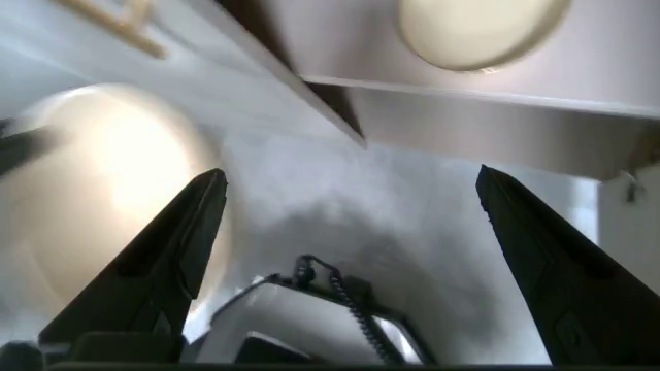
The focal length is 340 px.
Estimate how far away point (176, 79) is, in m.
0.473
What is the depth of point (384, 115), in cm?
71.1
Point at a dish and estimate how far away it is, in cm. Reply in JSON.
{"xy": [480, 26], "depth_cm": 33.0}
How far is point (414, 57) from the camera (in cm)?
36.8
